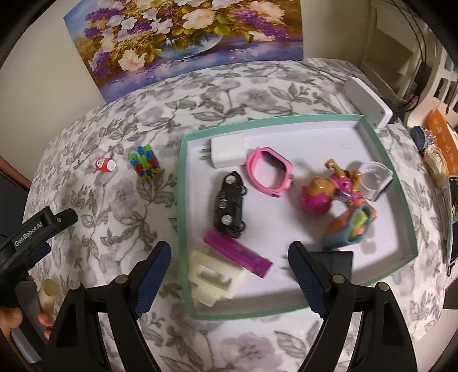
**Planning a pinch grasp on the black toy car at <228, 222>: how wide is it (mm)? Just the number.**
30

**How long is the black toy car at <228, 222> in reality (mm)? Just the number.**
67

